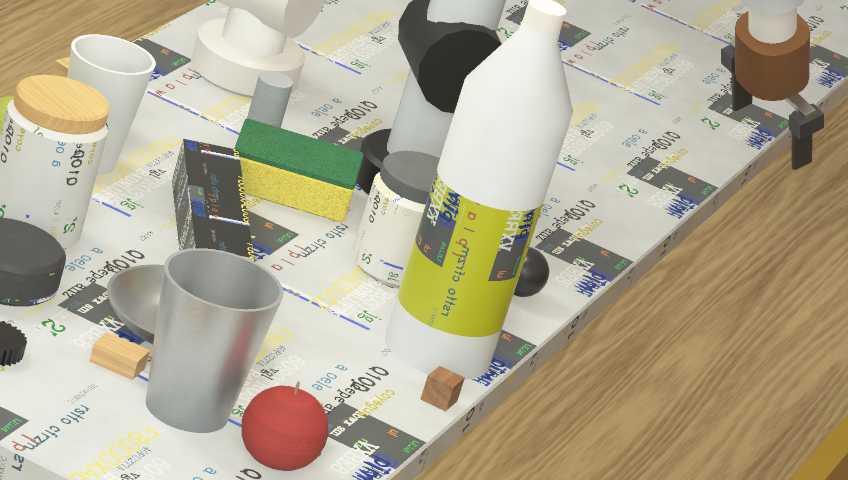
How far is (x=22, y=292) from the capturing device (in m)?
2.653

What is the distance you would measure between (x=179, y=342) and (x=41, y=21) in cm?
257.5

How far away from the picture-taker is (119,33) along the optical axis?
5.086 meters

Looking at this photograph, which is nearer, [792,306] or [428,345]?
[428,345]

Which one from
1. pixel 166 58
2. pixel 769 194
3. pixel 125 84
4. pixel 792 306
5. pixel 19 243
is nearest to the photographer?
pixel 19 243

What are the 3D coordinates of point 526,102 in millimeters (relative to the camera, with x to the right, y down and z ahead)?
(79, -105, 2653)

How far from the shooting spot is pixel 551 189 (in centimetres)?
313.0

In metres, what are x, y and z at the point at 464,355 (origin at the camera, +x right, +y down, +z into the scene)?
(0.032, 0.092, 2.746)

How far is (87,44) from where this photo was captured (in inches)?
114.03

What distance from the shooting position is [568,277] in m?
2.978

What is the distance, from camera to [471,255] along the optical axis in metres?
2.704

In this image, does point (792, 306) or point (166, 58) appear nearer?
point (166, 58)

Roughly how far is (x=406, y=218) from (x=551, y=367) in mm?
1709

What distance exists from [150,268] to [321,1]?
1.612 feet

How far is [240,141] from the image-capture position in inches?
115.92

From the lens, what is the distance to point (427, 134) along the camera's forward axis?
2.988 m

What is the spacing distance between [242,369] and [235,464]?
2.76 inches
